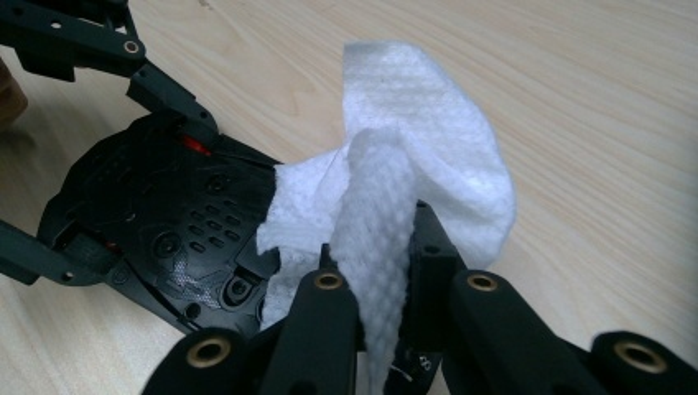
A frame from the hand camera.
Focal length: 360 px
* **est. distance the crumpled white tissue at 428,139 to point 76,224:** 124 millimeters.
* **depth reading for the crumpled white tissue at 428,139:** 95 millimeters.
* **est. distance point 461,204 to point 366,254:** 35 millimeters.
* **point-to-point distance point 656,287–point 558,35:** 188 millimeters.
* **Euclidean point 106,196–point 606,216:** 215 millimeters.
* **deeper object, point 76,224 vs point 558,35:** Point 558,35.
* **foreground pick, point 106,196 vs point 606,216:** Point 106,196.
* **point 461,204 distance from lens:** 97 millimeters.
